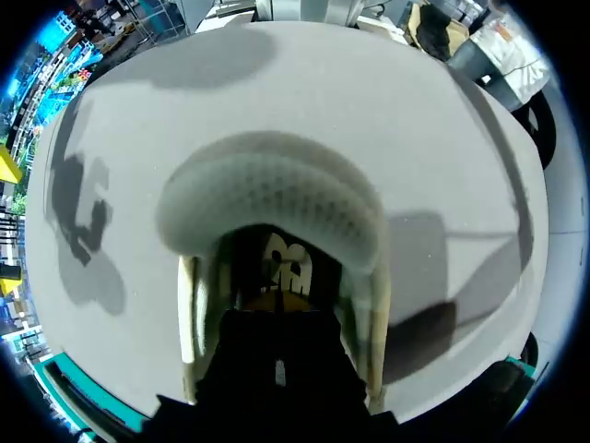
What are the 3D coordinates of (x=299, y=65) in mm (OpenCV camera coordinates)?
(11, -157, 153)

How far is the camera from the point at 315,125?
14.8cm

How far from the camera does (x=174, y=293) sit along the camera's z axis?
0.457ft

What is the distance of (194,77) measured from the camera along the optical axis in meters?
0.151

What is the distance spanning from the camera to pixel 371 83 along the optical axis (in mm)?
152

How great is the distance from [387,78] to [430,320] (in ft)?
0.859

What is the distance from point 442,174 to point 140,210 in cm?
29.5

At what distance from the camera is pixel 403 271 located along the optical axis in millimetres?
142

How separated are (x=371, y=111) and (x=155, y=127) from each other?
0.699 feet

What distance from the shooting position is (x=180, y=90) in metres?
0.150

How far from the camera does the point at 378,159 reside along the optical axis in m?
0.147

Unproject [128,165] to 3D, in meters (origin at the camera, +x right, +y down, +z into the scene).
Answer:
(-0.164, -0.057, 0.144)

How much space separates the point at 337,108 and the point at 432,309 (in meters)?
0.213

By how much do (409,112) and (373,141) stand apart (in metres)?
0.069

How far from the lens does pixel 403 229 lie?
0.472ft

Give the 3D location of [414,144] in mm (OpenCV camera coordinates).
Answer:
(121, -73, 149)

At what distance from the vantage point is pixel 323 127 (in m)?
0.148

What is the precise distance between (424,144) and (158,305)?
299mm
